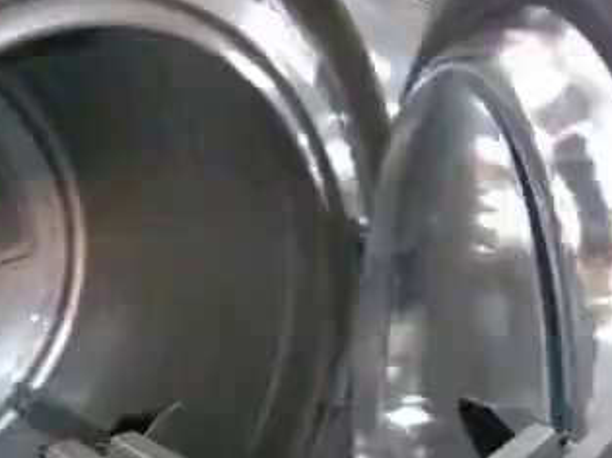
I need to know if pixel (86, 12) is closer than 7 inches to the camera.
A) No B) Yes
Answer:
A) No
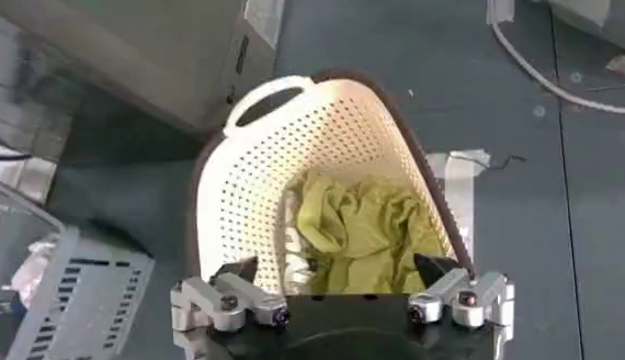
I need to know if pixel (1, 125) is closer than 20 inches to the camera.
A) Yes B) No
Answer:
B) No
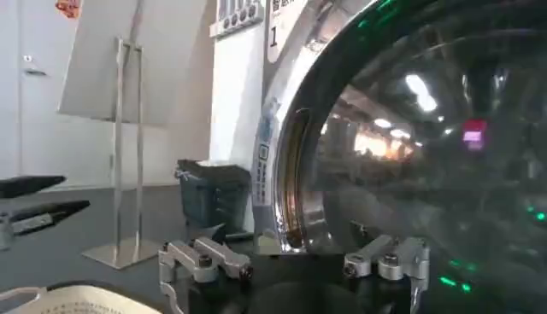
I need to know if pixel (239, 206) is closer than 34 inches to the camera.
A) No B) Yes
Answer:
A) No
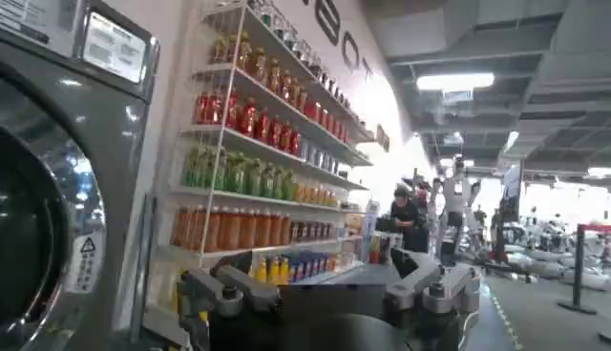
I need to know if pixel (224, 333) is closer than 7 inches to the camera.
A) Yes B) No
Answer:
A) Yes
